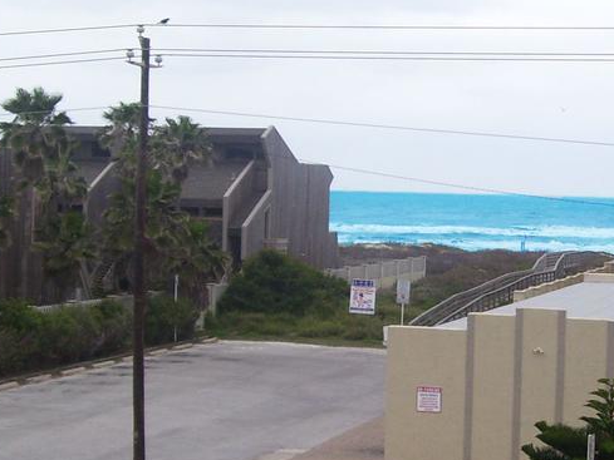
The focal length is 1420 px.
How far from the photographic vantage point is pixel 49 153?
56.7m

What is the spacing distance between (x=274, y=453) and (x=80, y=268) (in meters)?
23.2

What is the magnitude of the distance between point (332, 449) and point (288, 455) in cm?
126

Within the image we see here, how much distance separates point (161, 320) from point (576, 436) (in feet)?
111

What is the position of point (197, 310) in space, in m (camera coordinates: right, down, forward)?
(-4.70, 3.49, 61.81)

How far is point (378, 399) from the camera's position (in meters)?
44.9

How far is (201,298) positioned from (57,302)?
7.11 meters

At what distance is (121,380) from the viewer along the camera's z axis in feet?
155

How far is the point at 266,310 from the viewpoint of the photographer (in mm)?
64828

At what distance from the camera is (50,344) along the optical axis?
49705 mm

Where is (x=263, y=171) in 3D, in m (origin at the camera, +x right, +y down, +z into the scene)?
(-2.28, -3.08, 75.12)

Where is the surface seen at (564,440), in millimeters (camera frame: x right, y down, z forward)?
(4716, 3867, 25752)

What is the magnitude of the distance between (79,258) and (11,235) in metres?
2.73

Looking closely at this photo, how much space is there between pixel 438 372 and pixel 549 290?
53.2ft

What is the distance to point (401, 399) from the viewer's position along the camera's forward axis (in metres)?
31.6

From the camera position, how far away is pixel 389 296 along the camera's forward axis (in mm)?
79470

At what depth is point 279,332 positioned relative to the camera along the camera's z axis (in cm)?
6241

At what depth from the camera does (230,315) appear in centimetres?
6436
